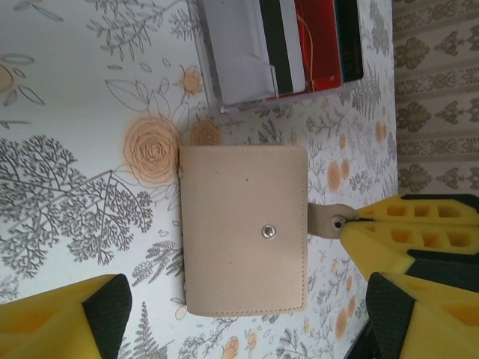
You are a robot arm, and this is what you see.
Relative to the gripper, the credit cards is on the right.
Sliding the tan card holder near x=246, y=229 over to the credit cards would move it in the image in this vertical direction: up.
